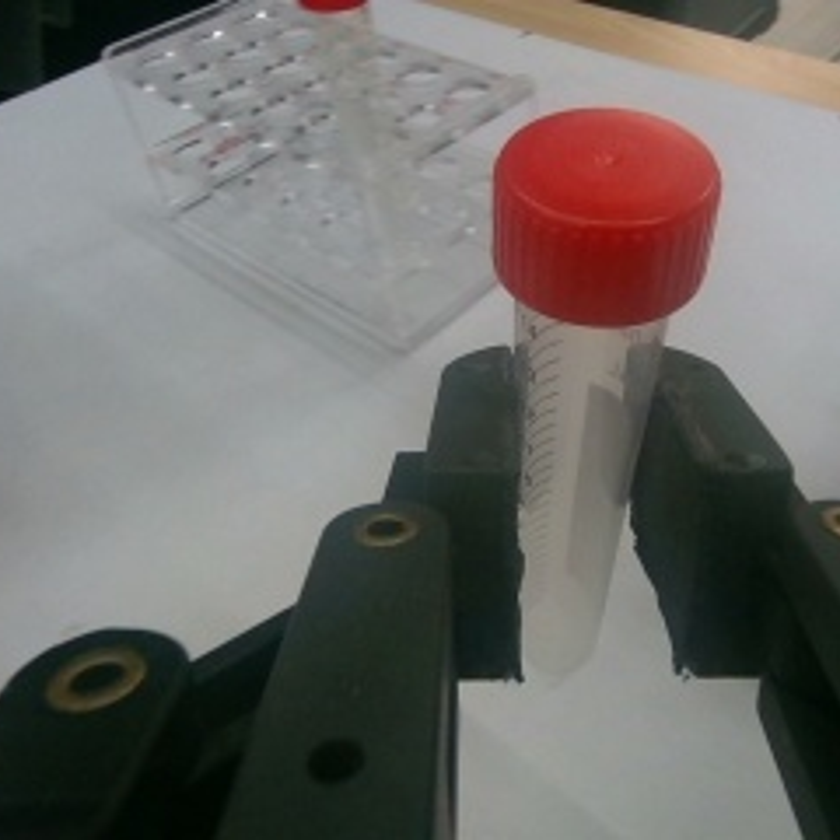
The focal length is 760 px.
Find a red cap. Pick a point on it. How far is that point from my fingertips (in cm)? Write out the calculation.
Where the fingertips would meet: pixel (581, 464), depth: about 11.2 cm
Red cap: pixel (607, 173), depth: about 6.4 cm
Ahead = object depth - fingertip depth = 6.4 - 11.2 = -4.8 cm
Right of the fingertips: about -0.2 cm
Down from the fingertips: about -2.7 cm
Total distance = sqrt(ahead^2 + right^2 + down^2) = sqrt((-4.8)^2 + (-0.2)^2 + (-2.7)^2) = 5.5 cm
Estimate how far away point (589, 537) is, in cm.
9.6
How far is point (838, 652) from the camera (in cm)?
6.2
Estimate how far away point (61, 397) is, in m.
0.274
